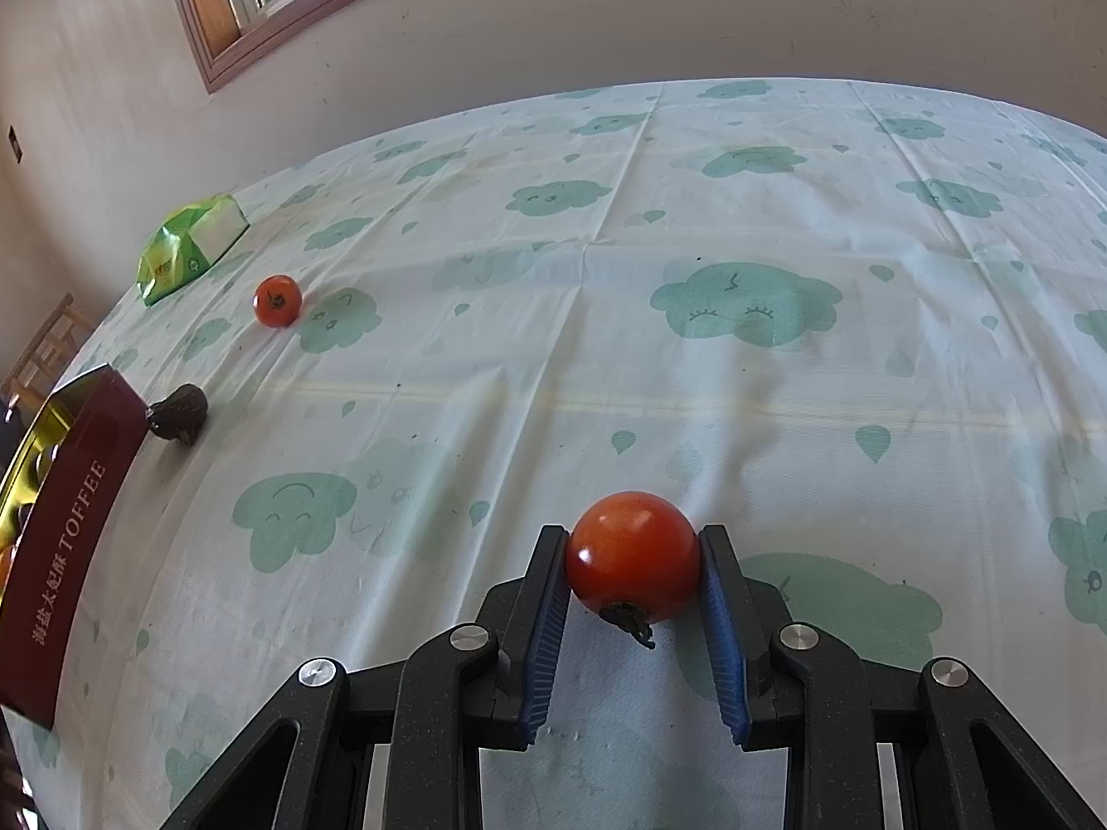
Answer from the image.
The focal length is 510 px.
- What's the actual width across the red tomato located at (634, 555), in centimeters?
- I'd say 3.1 centimetres.
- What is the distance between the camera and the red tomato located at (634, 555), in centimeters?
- It's roughly 10.6 centimetres from the lens.
